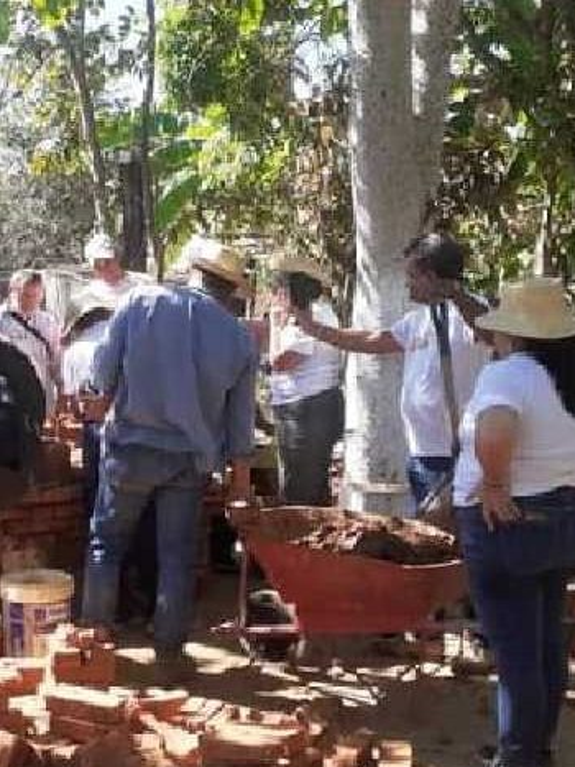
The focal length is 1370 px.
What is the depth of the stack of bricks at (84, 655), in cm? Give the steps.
Opposite edges: (44, 656), (115, 656)
Physical span ≈ 28.3 cm
Apparent span = 115 − 44 = 71 px
Distance = focal length × physical span ÷ apparent span = 1370 × 28.3 ÷ 71 = 546.1 cm
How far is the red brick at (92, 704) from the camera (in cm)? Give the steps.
Opposite edges: (42, 699), (131, 706)
Physical span ≈ 30.7 cm
Apparent span = √((131 − 42)² + (706 − 699)²) = 89 px
Distance = focal length × physical span ÷ apparent span = 1370 × 30.7 ÷ 89 = 472.6 cm
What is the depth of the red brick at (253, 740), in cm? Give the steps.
Opposite edges: (200, 740), (306, 745)
Physical span ≈ 32.9 cm
Apparent span = √((306 − 200)² + (745 − 740)²) = 106 px
Distance = focal length × physical span ÷ apparent span = 1370 × 32.9 ÷ 106 = 425.2 cm
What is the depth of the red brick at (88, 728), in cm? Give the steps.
Opposite edges: (49, 717), (118, 729)
Physical span ≈ 24.1 cm
Apparent span = √((118 − 49)² + (729 − 717)²) = 70 px
Distance = focal length × physical span ÷ apparent span = 1370 × 24.1 ÷ 70 = 471.7 cm
